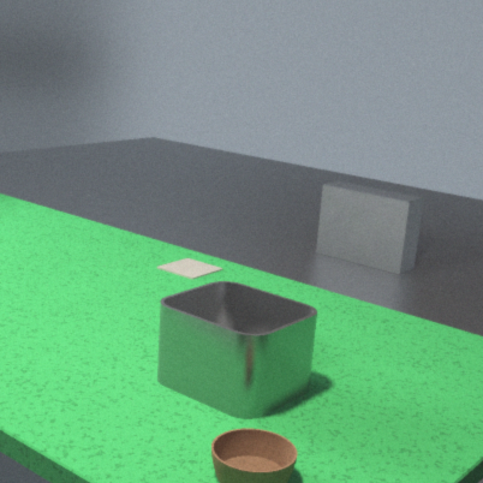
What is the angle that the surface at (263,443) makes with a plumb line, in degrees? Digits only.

13

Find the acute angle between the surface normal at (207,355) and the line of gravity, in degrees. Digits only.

90

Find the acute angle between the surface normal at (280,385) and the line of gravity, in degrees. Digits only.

90

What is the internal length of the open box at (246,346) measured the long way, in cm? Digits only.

14.6

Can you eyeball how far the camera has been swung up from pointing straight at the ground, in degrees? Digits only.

75

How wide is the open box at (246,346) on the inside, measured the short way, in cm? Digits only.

12.7

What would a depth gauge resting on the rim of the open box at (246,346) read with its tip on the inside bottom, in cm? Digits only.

9.5

